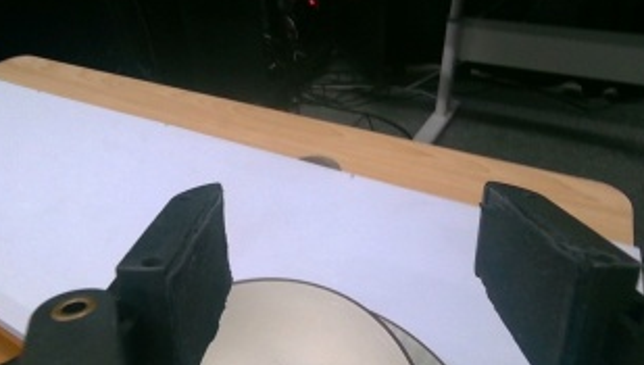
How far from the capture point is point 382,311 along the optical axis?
0.261 m

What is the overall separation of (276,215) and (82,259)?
0.440ft

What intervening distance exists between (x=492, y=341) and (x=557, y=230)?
0.628ft

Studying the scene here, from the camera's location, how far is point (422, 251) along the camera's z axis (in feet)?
0.976

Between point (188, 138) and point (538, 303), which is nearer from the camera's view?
point (538, 303)

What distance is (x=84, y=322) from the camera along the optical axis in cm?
6.0

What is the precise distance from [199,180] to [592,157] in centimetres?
157.5

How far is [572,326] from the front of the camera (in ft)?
0.229

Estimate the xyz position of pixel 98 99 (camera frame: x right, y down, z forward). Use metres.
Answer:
(-0.269, -0.100, 0.538)

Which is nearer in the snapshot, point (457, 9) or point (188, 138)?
point (188, 138)

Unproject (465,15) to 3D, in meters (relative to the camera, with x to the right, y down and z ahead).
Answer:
(0.513, -0.596, 1.630)

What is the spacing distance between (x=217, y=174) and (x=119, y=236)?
0.093 m

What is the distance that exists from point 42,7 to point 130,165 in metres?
1.234

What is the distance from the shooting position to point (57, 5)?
133.5cm

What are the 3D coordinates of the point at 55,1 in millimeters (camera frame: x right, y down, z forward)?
(-796, -541, 1328)

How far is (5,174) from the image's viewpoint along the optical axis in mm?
387

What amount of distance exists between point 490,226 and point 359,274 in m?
0.194

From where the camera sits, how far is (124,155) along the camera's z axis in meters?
0.402

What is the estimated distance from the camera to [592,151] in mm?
1591

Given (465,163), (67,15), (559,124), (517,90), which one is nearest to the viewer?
(465,163)

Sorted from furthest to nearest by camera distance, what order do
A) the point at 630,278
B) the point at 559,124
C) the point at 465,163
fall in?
the point at 559,124
the point at 465,163
the point at 630,278

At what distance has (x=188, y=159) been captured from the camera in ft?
1.294

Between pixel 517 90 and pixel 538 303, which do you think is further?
pixel 517 90
